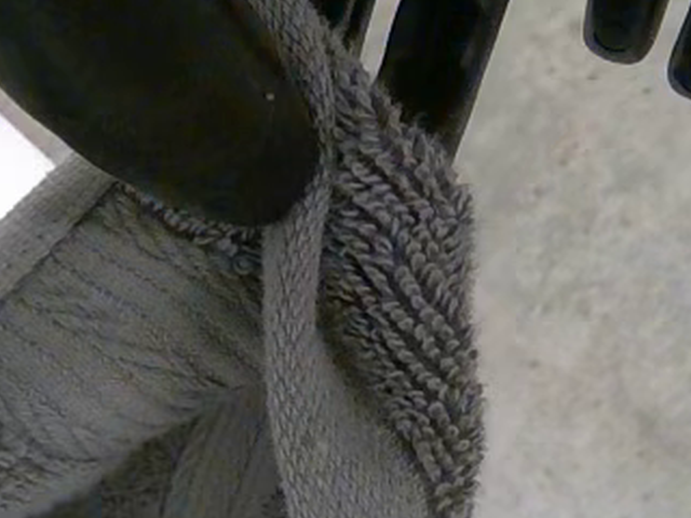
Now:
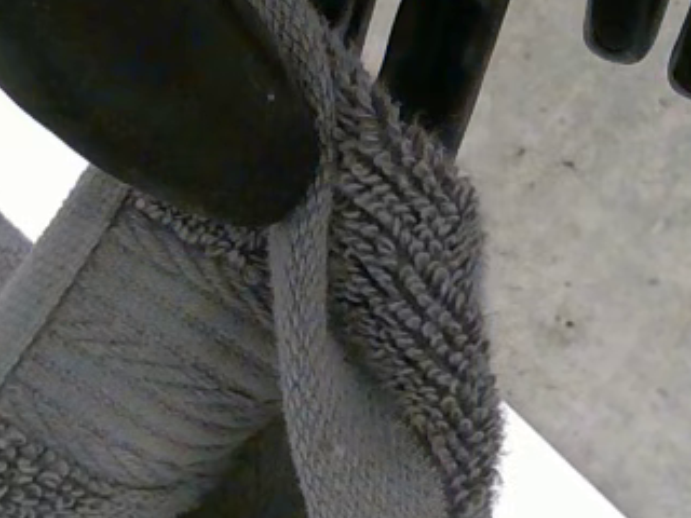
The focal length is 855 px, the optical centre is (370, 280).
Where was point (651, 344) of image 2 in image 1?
[535, 425]
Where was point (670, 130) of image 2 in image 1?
[545, 218]
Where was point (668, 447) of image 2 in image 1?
out of view
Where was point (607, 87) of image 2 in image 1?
[485, 177]
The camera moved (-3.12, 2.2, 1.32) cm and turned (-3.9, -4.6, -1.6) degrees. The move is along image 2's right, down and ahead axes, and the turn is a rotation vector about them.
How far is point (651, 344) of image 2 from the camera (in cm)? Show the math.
Match in image 1: (535, 425)
Lens distortion: small
Without the rotation = (535, 425) rotated by (3.9, 4.6, 1.6) degrees = (602, 373)
Disparity in x = 602 - 651 = -49 px
Pixels from centre = 602 - 370 = 232 px
Depth = (focal length · move right - pixels from centre · move ahead) / disparity = (855 · (-3.12) - 232 · 1.32) / (-49) = (-2667.6 - 306.24) / (-49) = -2973.84 / (-49) = 60.7 cm
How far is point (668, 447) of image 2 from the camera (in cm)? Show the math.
Match in image 1: out of view, so can't triangulate
Depth ≈ 59.6 cm
